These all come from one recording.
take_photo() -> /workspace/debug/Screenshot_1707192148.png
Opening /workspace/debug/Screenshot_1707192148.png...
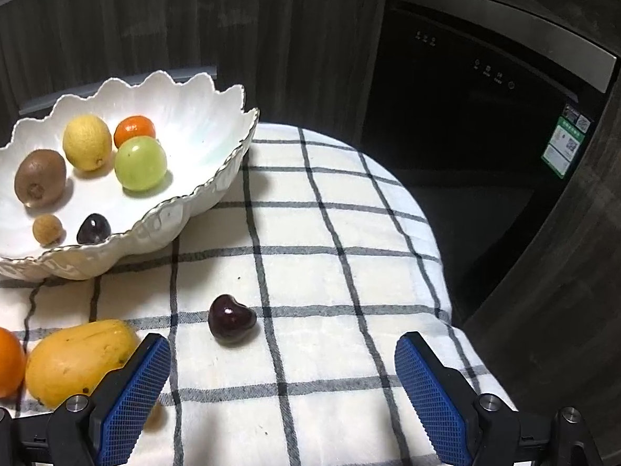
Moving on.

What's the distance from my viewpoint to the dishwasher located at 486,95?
about 38.4 cm

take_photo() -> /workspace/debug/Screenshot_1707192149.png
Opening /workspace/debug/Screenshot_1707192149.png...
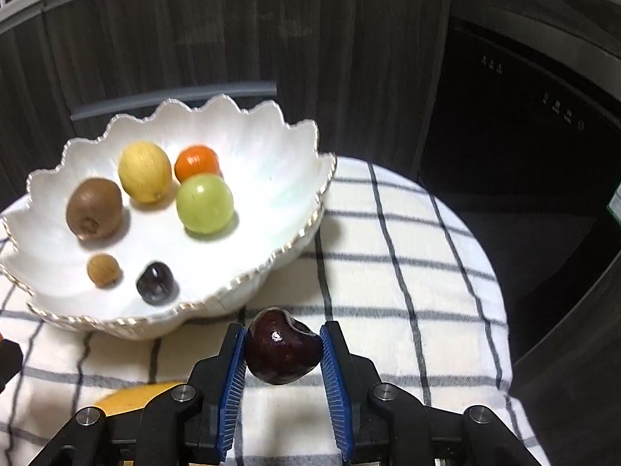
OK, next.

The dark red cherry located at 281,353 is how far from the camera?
about 10.4 cm

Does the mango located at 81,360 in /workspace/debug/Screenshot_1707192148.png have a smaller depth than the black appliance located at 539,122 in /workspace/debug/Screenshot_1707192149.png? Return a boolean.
true

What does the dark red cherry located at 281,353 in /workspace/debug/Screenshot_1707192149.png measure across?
about 2.7 cm

